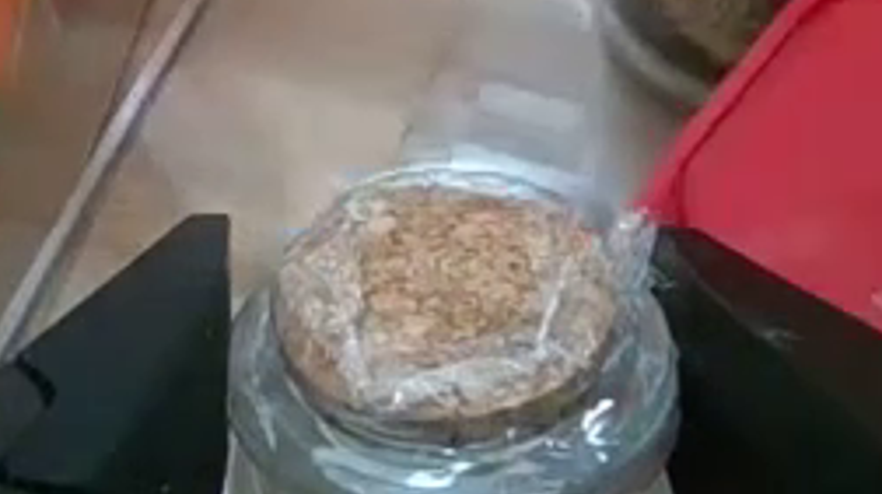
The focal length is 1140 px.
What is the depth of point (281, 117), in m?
0.227
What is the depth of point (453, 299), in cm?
9.1
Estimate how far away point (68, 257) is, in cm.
22.2
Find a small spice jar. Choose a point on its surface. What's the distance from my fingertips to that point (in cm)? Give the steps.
Where the fingertips would meet: at (453, 275), depth ≈ 10.9 cm
Small spice jar: at (453, 352), depth ≈ 8.7 cm
Ahead = object depth - fingertip depth = 8.7 - 10.9 = -2.2 cm
Right of the fingertips ≈ -0.2 cm
Down from the fingertips ≈ 0.2 cm
Total distance = √(ahead² + right² + down²) = √((-2.2)² + (-0.2)² + 0.2²) = 2.2 cm
